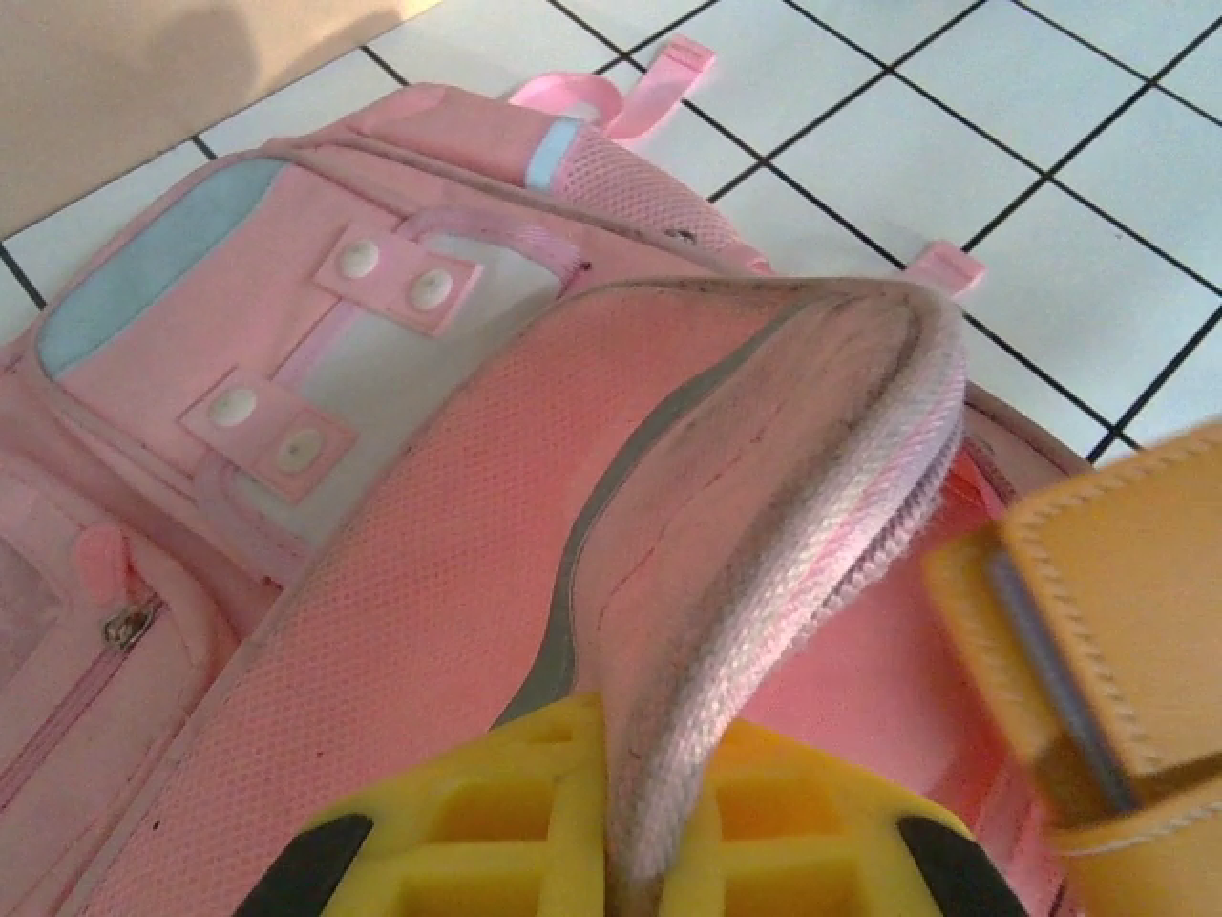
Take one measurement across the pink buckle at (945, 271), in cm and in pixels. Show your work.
Real size ≈ 2.7 cm
Opposite edges: (920, 256), (972, 288)
Size in pixels = √((972 - 920)² + (288 - 256)²) = 61 px
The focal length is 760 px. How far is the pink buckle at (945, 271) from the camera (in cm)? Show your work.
Distance from the camera = focal length × real size / size in pixels = 760 × 2.7 / 61 = 33.6 cm
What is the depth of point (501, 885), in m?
0.059
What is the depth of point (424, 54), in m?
0.395
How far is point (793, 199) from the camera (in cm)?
36.2
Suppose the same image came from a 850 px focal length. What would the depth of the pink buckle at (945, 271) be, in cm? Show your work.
Distance from the camera = focal length × real size / size in pixels = 850 × 2.7 / 61 = 37.6 cm
